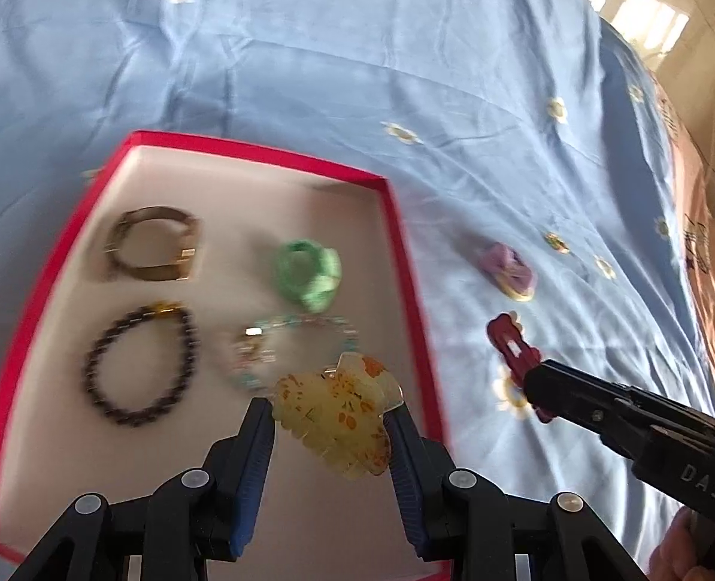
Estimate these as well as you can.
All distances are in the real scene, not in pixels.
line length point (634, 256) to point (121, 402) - 753 mm
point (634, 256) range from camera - 542 mm
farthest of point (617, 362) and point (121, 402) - Point (617, 362)
